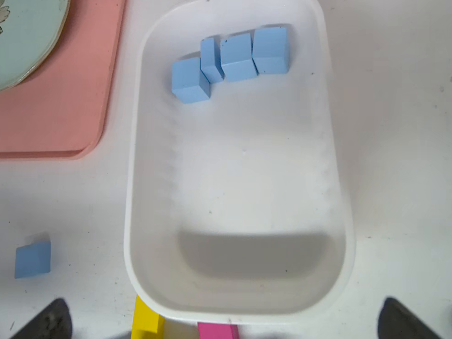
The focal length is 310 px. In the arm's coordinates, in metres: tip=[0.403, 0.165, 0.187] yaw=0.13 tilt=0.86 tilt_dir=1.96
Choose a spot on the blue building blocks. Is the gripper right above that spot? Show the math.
Blue building blocks: pixel (234, 58)
Where the gripper would land: (285, 281)
Error right in the image ≈ -0.032 m
Error up in the image ≈ 0.180 m
Image right, in the arm's axes = (cos(yaw), sin(yaw)) = (cos(0.13), sin(0.13)) = (0.992, 0.130)
Image up, in the arm's axes = (-sin(yaw), cos(yaw)) = (-0.130, 0.992)
Move = error right × image right + error up × image up = -0.032 × (0.992, 0.130) + 0.180 × (-0.130, 0.992) = (-0.055, 0.174) m
Target = tip + move = (0.403, 0.165) + (-0.055, 0.174) = (0.348, 0.339) m
Length of the move = √((-0.055)² + 0.174²) = 0.182 m
Lined up (within 0.02 m)? 0.182 ≥ 0.02, so no
